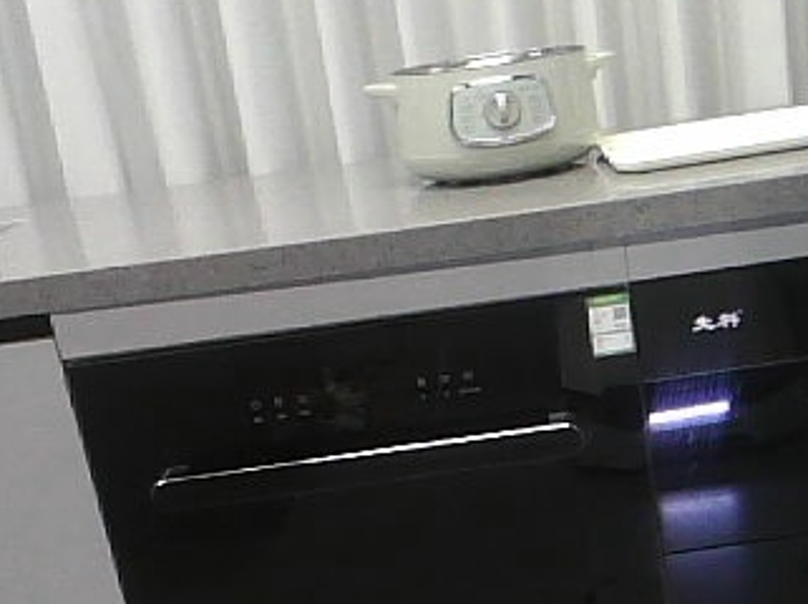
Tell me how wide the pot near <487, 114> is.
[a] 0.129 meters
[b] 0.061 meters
[a]

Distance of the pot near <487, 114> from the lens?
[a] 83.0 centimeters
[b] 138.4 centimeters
[b]

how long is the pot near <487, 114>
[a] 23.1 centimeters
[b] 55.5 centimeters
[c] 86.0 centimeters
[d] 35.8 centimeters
[a]

